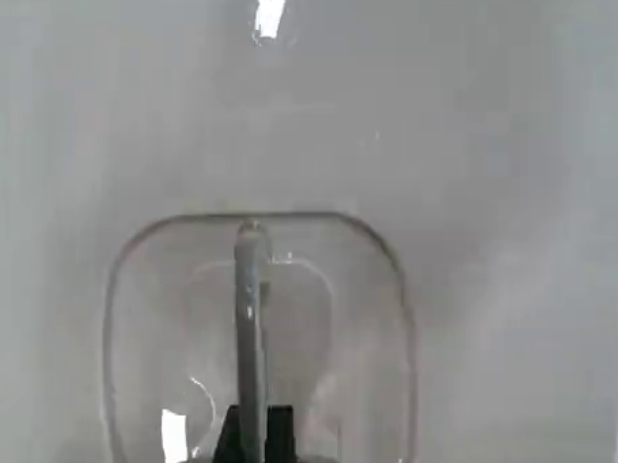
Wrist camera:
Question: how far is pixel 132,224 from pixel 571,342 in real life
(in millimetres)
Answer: Approx. 140 millimetres.

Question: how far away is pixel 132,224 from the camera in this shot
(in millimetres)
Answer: Approx. 152 millimetres.

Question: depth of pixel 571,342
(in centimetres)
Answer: Approx. 16.6 centimetres.

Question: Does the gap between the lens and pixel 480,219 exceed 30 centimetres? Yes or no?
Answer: No.

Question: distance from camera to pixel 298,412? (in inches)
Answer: Approx. 6.5 inches.

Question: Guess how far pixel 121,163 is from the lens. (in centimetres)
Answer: Approx. 14.8 centimetres.

